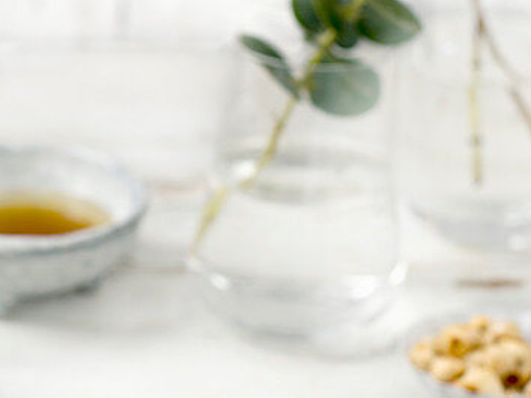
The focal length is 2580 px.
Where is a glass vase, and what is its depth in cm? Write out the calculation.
Pixel: (300, 215)
Edge pixels: (262, 59), (322, 347)
Span in pixels = sqrt((322 - 262)**2 + (347 - 59)**2) = 294 px
Physical span ~ 13.0 cm
Distance from the camera = focal length * physical span / span in pixels = 2580 * 13.0 / 294 = 114.1 cm
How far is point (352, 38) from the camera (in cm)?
111.3
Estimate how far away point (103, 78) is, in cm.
146.3
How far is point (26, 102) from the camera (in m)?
1.438
